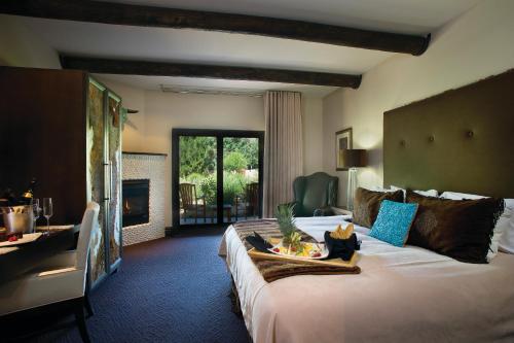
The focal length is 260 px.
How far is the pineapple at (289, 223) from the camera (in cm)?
172.5
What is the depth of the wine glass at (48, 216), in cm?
192.7
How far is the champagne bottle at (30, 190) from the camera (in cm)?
200.0
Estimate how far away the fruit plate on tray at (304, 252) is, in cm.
168.1
